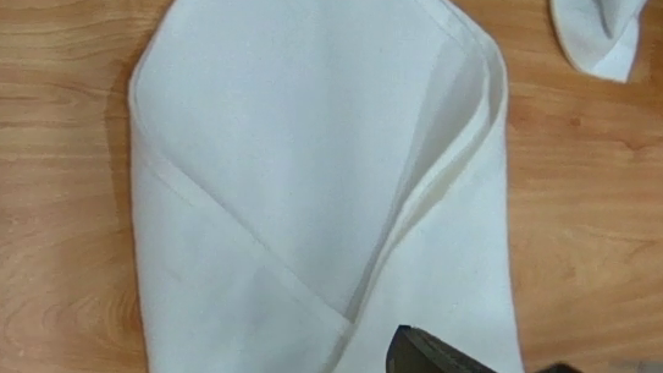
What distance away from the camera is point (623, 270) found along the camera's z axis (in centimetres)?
55.0

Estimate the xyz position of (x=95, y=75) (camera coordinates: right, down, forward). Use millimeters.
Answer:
(-95, -45, 311)

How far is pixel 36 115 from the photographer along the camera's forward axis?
29.6 cm

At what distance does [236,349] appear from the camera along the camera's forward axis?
362 mm

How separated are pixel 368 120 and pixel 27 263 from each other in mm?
183

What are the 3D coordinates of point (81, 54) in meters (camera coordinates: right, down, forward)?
(-0.099, -0.053, 0.306)

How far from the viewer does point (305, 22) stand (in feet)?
1.22

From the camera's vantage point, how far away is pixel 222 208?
35.2 centimetres

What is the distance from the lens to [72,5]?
302 millimetres

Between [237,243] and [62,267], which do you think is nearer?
[62,267]

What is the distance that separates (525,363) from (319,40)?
24.2 cm

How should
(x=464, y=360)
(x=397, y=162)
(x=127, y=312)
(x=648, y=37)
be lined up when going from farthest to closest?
(x=648, y=37) → (x=397, y=162) → (x=127, y=312) → (x=464, y=360)

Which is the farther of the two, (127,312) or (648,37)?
(648,37)

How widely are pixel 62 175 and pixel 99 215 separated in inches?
0.92

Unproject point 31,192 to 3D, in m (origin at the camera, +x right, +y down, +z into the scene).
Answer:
(-0.117, 0.002, 0.296)

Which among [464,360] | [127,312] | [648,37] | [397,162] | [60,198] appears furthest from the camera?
[648,37]

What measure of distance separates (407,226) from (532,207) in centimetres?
9.8

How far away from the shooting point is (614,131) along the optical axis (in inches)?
20.84

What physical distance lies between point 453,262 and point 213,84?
17.7cm

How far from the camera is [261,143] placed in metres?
0.36

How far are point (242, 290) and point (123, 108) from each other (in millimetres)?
100

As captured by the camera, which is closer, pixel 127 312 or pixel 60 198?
pixel 60 198

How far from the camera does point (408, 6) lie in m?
0.41
